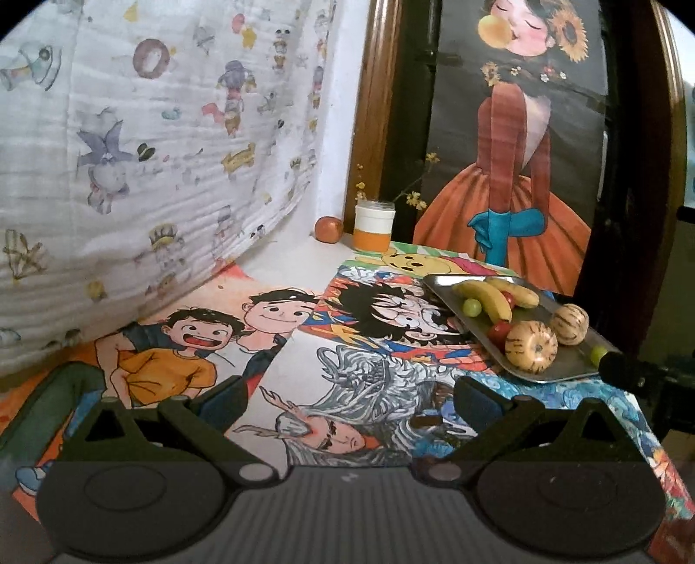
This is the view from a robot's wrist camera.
Q1. Point to a printed cloth, then give the depth in mm.
A1. column 131, row 152, 172 millimeters

Q2. Where in the image do you see any melons, and how far from the camera (in mm)?
A2. column 531, row 346, 251 millimeters

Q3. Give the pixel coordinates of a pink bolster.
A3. not in this picture

Q4. Locate a cartoon-printed mat and estimate the distance from the camera (mm).
A4. column 270, row 346, 269 millimeters

